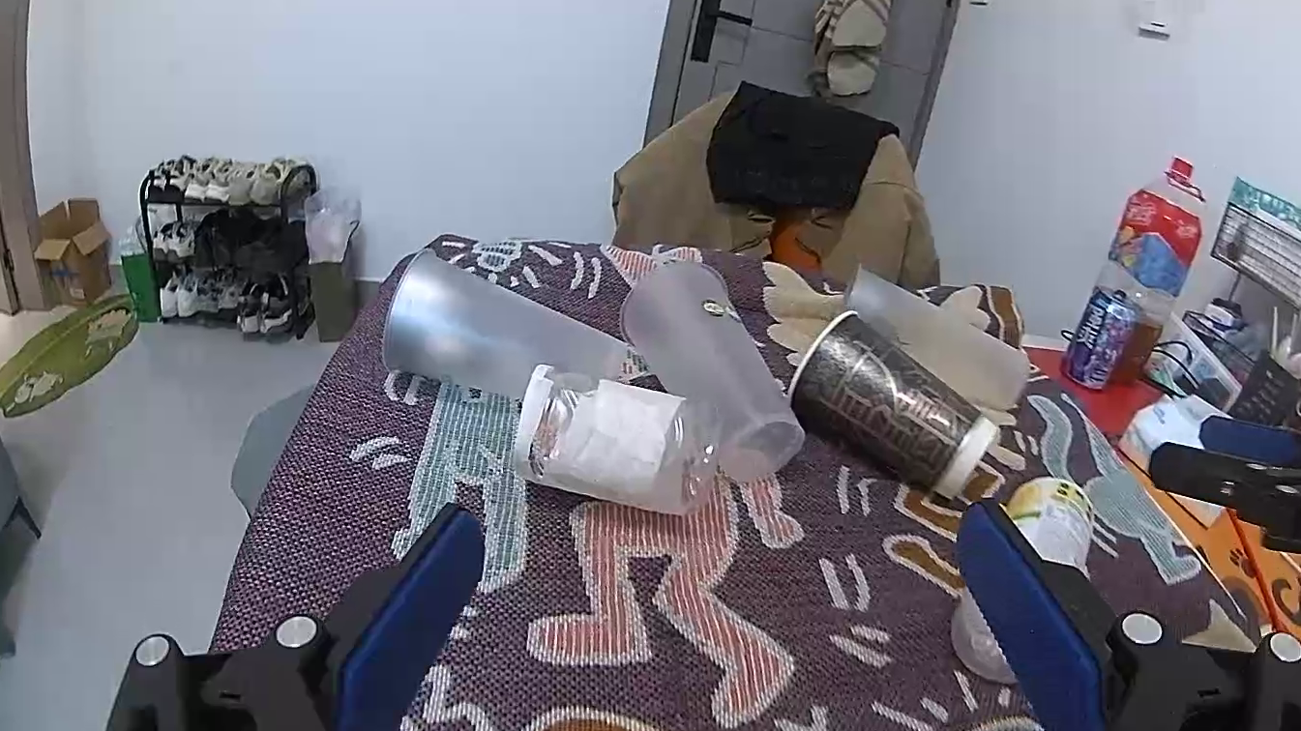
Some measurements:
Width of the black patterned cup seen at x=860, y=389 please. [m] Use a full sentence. The breadth of the black patterned cup seen at x=860, y=389 is about 0.07 meters.
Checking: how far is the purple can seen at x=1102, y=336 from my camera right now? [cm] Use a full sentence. The purple can seen at x=1102, y=336 sits 58 centimeters from the camera.
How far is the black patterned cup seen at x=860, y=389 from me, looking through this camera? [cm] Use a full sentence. The distance between the lens and the black patterned cup seen at x=860, y=389 is 39 centimeters.
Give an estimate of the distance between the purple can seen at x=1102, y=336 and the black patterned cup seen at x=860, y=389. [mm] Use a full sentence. The segment joining the purple can seen at x=1102, y=336 and the black patterned cup seen at x=860, y=389 has a length of 399 millimeters.
